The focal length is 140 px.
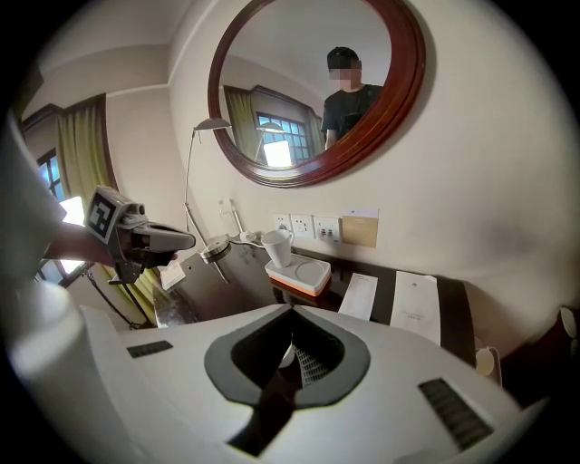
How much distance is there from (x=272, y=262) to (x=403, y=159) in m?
0.448

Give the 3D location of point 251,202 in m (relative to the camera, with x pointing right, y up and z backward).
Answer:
(-0.191, 0.151, -0.606)

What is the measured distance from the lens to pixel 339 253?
1.463 ft

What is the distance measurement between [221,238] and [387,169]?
778 millimetres

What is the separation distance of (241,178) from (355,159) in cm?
49.0

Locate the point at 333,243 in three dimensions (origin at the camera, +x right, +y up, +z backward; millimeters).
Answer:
(137, -27, -439)

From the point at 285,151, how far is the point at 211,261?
22.27 inches

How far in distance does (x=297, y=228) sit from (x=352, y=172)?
271 mm

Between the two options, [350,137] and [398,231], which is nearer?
[350,137]

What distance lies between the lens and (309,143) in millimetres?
325

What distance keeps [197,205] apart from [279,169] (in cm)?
110.1

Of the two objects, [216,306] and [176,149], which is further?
[176,149]

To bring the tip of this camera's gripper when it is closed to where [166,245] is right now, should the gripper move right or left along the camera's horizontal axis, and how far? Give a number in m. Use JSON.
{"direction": "left", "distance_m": 0.192}

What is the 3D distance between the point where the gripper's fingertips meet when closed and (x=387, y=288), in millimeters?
323

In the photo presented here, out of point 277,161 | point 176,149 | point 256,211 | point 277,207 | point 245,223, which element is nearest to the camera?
point 277,161

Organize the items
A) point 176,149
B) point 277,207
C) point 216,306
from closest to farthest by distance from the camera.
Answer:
point 216,306 < point 277,207 < point 176,149

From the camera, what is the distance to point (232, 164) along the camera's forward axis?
517 mm

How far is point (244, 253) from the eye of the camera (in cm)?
59.9

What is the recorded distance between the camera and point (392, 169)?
0.249m

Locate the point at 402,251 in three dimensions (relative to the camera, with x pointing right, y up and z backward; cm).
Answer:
(30.3, -4.5, -31.3)

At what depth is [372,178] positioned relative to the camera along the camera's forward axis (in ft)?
0.943

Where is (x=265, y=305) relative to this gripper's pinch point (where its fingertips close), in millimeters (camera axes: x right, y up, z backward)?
(-67, -137, -231)

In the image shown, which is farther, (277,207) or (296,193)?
(277,207)

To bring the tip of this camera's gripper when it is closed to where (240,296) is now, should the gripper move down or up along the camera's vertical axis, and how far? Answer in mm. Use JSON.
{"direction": "down", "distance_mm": 135}

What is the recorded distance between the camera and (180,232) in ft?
0.657

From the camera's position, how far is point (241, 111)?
39.5 cm

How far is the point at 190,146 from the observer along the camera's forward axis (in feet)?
1.212
